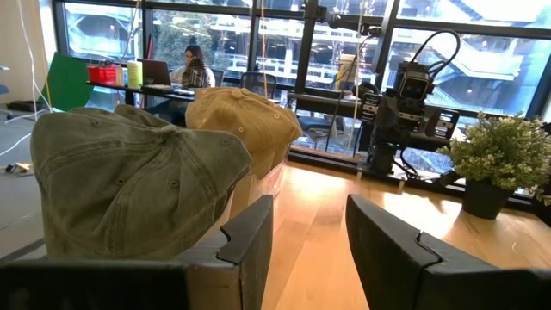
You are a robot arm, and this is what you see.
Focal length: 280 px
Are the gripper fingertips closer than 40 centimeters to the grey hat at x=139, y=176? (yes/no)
yes
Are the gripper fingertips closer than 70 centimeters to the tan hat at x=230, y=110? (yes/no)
yes
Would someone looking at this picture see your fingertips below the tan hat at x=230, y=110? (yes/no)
yes
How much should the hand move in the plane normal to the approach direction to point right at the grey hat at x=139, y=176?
12.9 centimeters to the left, 4.0 centimeters down
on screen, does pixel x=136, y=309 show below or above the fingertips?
below
